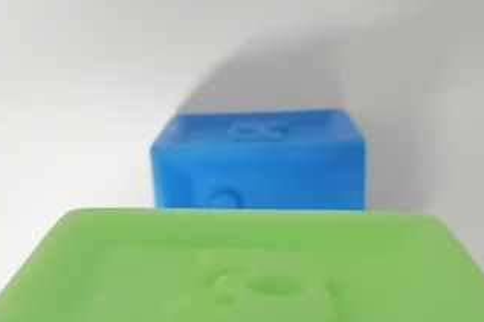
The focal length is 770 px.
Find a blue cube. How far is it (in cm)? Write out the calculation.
Location: (298, 159)
Edge pixels: (151, 158), (364, 158)
Size in the image = 364 - 151 = 213 px
Physical size: about 5.3 cm
Distance from the camera = focal length * physical size / size in the image = 770 * 5.3 / 213 = 19.2 cm
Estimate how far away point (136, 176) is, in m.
0.246
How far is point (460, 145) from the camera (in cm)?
24.2
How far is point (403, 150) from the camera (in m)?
0.243
